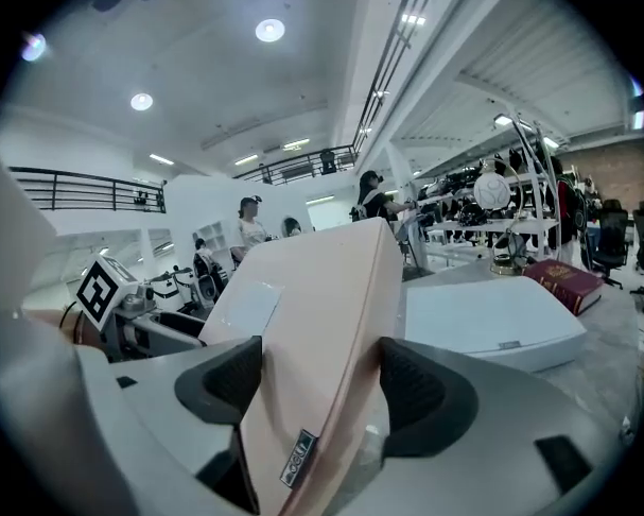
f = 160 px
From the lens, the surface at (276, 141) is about 20.8 ft away.
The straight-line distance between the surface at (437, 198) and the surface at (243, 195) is 12.3 ft.
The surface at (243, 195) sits 11.0 ft from the camera.
